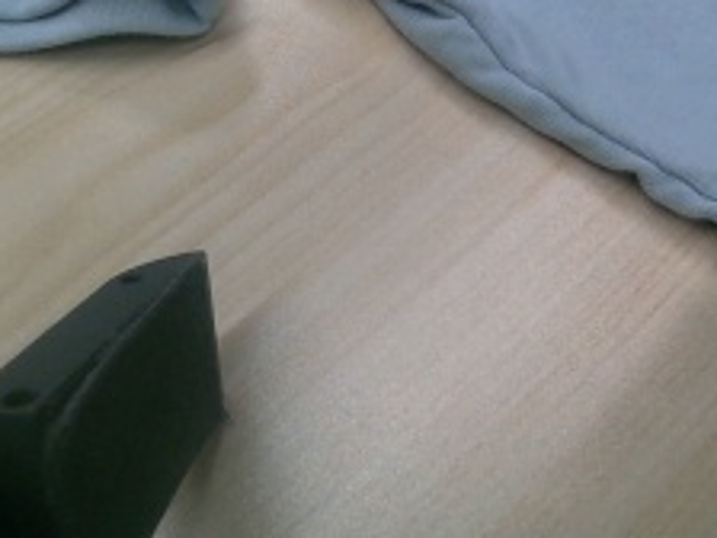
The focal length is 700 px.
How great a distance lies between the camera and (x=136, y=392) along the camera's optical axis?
73 mm

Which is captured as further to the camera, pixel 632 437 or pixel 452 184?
pixel 452 184

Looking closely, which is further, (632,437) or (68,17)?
(68,17)

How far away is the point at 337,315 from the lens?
108mm

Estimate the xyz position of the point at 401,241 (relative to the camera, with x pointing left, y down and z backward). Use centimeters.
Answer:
(-0.7, -0.4, -11.3)

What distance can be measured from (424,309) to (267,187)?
0.035 meters

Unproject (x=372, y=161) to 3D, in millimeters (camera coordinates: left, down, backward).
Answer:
(-3, -19, -120)

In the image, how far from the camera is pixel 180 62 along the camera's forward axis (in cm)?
13.4

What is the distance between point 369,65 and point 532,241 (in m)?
0.047

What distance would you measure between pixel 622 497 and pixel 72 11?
0.127 metres

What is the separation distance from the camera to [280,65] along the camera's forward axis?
0.433 feet

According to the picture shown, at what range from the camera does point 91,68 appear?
136 millimetres

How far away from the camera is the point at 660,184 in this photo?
11.0cm

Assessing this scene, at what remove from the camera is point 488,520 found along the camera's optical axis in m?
0.093

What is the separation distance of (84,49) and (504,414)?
0.342 ft

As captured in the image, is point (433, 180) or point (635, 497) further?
point (433, 180)

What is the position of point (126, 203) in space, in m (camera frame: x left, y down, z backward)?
(0.038, -0.011, -0.121)

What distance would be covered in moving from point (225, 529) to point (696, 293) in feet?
0.253

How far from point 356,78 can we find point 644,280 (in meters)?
0.063

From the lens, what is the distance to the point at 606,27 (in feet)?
0.410

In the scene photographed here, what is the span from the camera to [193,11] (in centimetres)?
13.4
